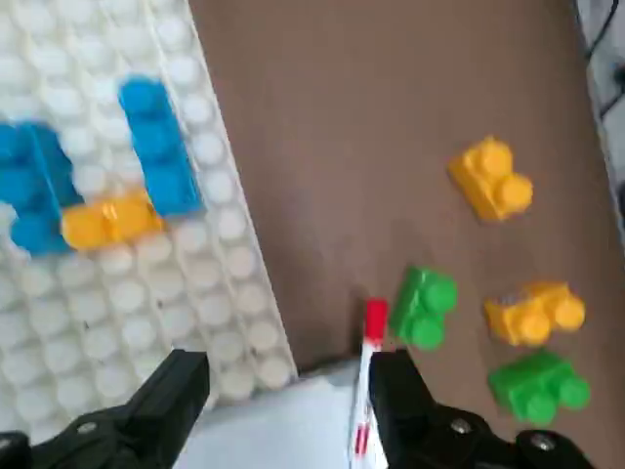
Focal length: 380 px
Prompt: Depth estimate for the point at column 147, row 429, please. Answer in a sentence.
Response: The distance from the camera to the point at column 147, row 429 is 9.4 centimeters.

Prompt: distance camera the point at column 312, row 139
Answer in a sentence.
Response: The depth of the point at column 312, row 139 is 34.1 centimeters.

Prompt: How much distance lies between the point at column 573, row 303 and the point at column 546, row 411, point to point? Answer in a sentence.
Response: The distance separating the point at column 573, row 303 and the point at column 546, row 411 is roughly 9.4 centimeters.

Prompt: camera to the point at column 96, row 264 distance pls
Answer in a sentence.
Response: The estimated depth of the point at column 96, row 264 from the camera is 29.7 centimeters.

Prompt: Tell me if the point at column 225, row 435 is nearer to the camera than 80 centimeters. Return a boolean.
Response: true

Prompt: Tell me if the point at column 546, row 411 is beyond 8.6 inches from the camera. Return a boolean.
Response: true

